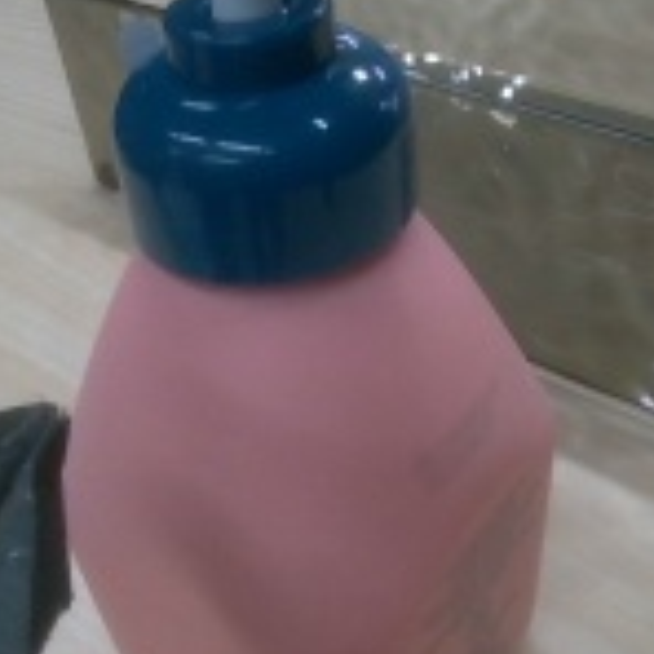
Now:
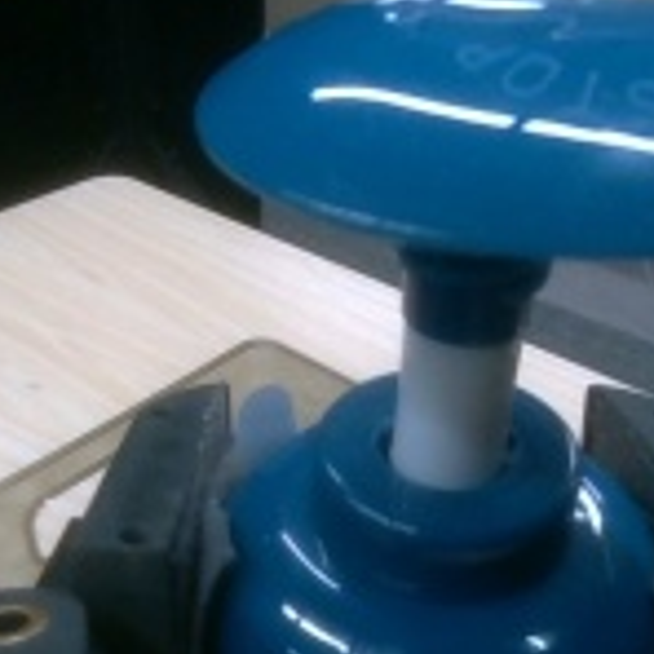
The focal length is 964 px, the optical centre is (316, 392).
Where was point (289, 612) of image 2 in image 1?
moved
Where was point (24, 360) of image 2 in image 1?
out of view
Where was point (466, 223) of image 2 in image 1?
moved
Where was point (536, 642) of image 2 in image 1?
moved
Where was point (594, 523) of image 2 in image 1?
on the gripper
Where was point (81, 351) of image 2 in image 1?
out of view
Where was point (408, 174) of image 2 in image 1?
moved
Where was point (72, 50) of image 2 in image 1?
out of view
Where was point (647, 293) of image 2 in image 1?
out of view
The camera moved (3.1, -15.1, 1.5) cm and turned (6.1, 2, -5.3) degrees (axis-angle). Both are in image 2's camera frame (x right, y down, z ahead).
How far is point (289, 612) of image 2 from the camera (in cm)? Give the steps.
Same point in image 1: it moved, so can't triangulate
Depth ~ 7.3 cm
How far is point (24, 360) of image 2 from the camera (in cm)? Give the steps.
Same point in image 1: out of view, so can't triangulate
Depth ~ 50.6 cm
